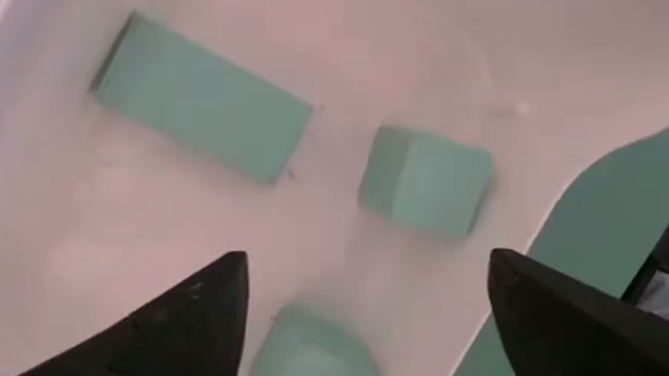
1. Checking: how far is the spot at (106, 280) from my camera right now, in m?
0.168 m
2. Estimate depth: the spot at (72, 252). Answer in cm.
16.3 cm
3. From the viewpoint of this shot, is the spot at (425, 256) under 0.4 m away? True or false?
True
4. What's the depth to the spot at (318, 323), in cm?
19.0 cm
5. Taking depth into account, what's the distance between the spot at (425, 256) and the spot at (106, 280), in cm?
11.7 cm
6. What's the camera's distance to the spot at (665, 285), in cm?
24.5 cm
